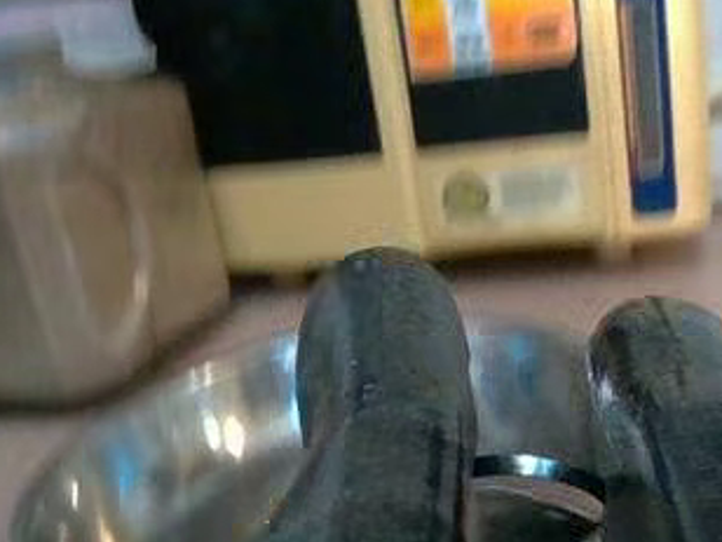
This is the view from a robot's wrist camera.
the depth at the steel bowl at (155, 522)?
About 26.3 cm.
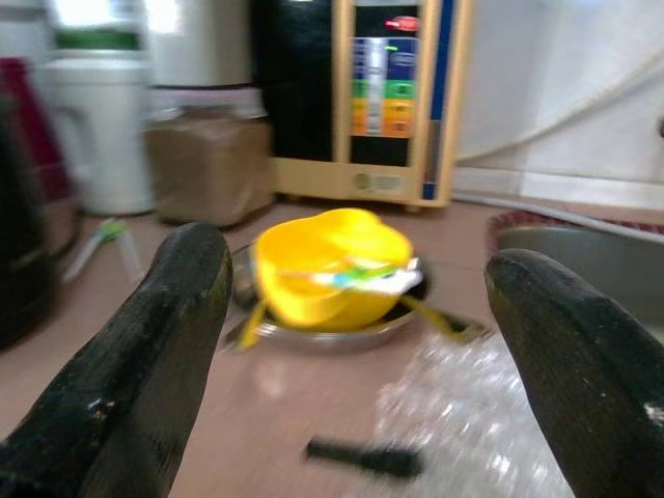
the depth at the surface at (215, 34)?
About 41.5 cm.
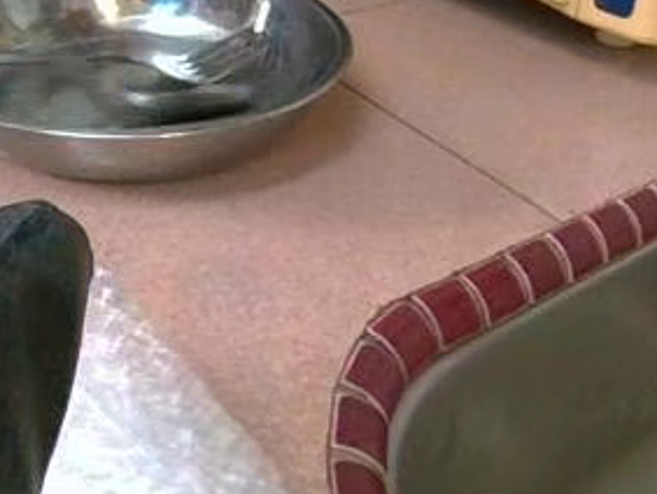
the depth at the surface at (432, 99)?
About 37.6 cm.
